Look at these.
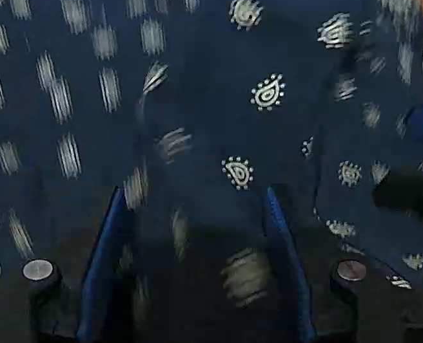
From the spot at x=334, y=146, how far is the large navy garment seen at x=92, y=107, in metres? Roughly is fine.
0.11 metres.

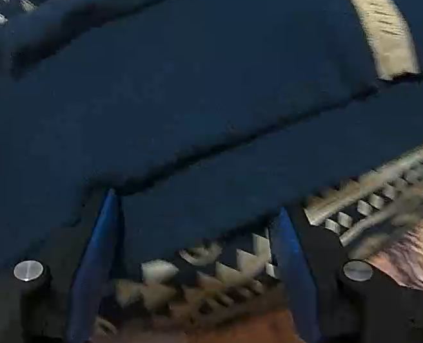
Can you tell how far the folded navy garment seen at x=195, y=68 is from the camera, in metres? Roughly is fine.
0.12 metres.

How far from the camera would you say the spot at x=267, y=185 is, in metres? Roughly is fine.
0.11 metres.

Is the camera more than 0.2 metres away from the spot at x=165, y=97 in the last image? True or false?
False.

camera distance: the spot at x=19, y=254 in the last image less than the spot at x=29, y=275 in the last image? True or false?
False.

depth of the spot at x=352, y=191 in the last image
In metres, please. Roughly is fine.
0.12 metres.

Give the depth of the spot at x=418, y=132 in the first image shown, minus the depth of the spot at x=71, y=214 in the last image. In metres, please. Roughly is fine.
0.05 metres.

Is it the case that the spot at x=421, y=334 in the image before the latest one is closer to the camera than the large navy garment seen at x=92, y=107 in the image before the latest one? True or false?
True.

